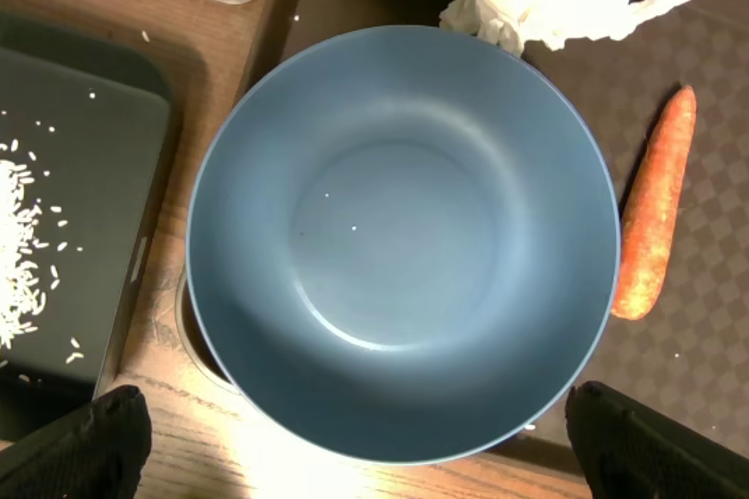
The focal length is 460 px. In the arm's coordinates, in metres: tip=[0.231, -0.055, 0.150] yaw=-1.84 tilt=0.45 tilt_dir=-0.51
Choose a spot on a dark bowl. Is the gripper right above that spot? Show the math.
Dark bowl: pixel (403, 224)
Going straight down, the gripper lands at: (321, 303)
Gap right in the image ≈ 0.045 m
Gap up in the image ≈ 0.044 m
Image right, in the arm's axes = (cos(yaw), sin(yaw)) = (cos(-1.84), sin(-1.84)) = (-0.266, -0.964)
Image up, in the arm's axes = (-sin(yaw), cos(yaw)) = (0.964, -0.266)
Move = gap right × image right + gap up × image up = 0.045 × (-0.266, -0.964) + 0.044 × (0.964, -0.266) = (0.030, -0.055) m
Target = tip + move = (0.231, -0.055) + (0.030, -0.055) = (0.261, -0.110) m
Length of the move = √(0.030² + (-0.055)²) = 0.063 m
Lined up (within 0.02 m)? 0.063 ≥ 0.02, so no
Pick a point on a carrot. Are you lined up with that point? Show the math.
Carrot: pixel (651, 207)
Going straight down, the gripper lands at: (321, 303)
Gap right in the image ≈ 0.177 m
Gap up in the image ≈ 0.053 m
Image right, in the arm's axes = (cos(yaw), sin(yaw)) = (cos(-1.84), sin(-1.84)) = (-0.266, -0.964)
Image up, in the arm's axes = (-sin(yaw), cos(yaw)) = (0.964, -0.266)
Move = gap right × image right + gap up × image up = 0.177 × (-0.266, -0.964) + 0.053 × (0.964, -0.266) = (0.004, -0.185) m
Target = tip + move = (0.231, -0.055) + (0.004, -0.185) = (0.235, -0.240) m
Length of the move = √(0.004² + (-0.185)²) = 0.185 m
Lined up (within 0.02 m)? 0.185 ≥ 0.02, so no
